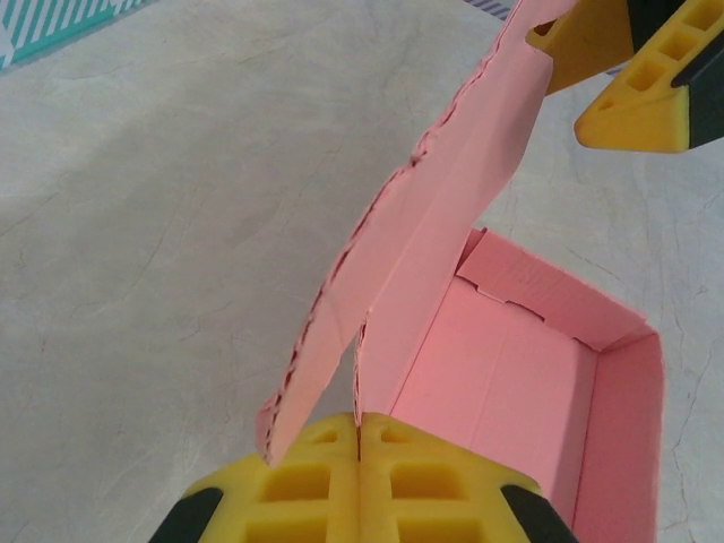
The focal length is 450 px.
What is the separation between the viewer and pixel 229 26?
14.18 inches

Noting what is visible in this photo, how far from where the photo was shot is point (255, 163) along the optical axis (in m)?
0.286

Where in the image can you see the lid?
(453, 192)

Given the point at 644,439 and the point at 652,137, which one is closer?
the point at 652,137

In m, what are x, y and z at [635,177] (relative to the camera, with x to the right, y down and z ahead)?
(0.245, -0.084, 0.386)

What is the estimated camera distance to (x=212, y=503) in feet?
0.195

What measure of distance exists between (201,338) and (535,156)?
11.74 inches

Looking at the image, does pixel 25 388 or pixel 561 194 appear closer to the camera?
pixel 25 388

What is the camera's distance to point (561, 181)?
356mm

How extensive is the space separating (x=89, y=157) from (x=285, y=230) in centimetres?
12.1

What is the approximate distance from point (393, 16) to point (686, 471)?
0.436 metres

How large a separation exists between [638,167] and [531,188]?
134 mm

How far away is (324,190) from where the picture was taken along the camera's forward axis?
0.943ft

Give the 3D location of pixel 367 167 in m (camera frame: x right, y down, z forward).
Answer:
(0.008, -0.073, 0.309)

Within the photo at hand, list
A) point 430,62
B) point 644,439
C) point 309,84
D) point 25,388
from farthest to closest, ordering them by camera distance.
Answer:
point 430,62
point 309,84
point 644,439
point 25,388

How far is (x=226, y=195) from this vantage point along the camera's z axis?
266 mm

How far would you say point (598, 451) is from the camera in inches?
8.68

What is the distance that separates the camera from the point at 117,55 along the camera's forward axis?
1.013 feet
